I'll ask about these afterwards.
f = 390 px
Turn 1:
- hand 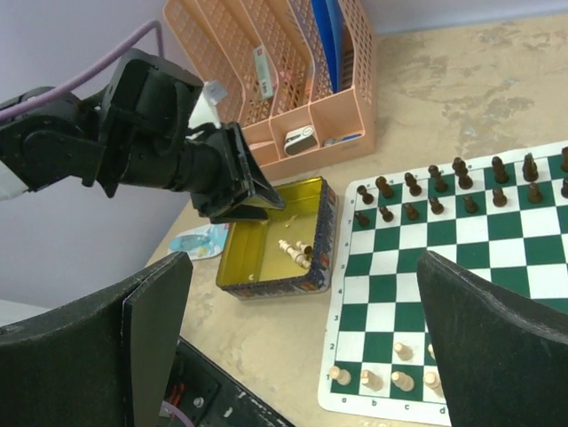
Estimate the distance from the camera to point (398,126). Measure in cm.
62.7cm.
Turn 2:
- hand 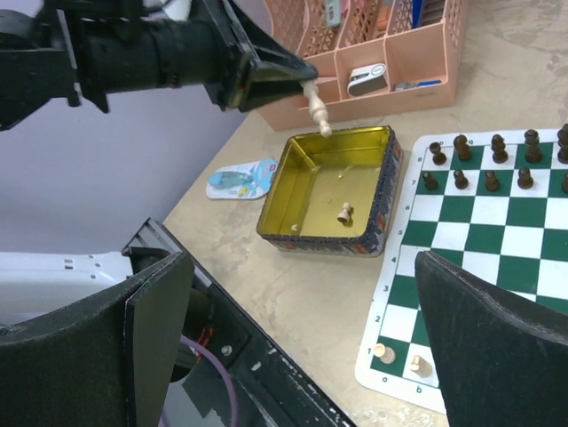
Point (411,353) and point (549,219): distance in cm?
20.1cm.
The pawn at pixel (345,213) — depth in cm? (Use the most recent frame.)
51.7cm.
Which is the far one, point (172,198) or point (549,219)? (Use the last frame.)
Point (172,198).
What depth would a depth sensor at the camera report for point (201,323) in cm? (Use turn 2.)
54.9cm.
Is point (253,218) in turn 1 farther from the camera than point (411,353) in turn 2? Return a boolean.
True
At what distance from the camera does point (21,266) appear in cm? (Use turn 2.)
40.2cm.
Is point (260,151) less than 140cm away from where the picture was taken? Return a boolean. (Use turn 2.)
True
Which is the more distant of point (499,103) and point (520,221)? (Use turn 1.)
Point (499,103).
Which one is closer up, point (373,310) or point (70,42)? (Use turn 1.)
Point (373,310).
